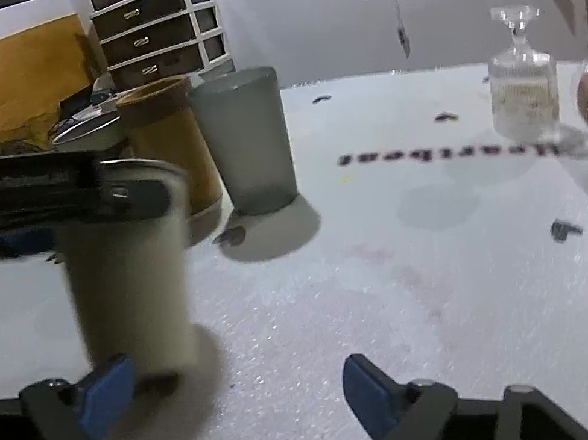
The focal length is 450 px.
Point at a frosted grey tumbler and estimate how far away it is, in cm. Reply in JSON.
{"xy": [237, 108], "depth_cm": 32.6}
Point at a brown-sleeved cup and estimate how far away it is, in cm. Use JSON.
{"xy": [160, 124], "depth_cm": 37.0}
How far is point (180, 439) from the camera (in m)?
0.206
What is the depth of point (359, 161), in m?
0.415
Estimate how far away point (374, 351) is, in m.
0.219
